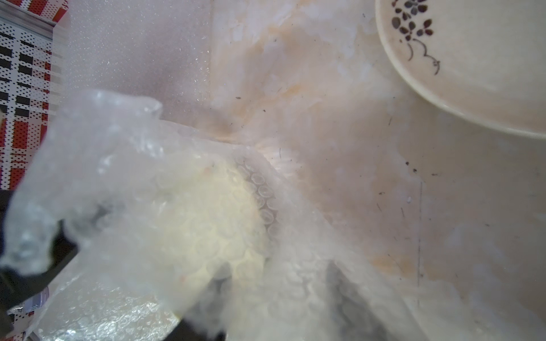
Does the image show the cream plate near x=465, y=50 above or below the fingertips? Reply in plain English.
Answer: The cream plate near x=465, y=50 appears above the fingertips in the image.
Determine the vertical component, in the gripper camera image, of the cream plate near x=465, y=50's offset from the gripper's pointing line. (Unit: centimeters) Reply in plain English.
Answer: A correction of 9.5 cm up.
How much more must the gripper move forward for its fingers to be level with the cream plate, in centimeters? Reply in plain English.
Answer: Looks like 6.2 cm.
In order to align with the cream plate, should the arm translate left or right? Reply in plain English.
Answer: From what I can see, right.
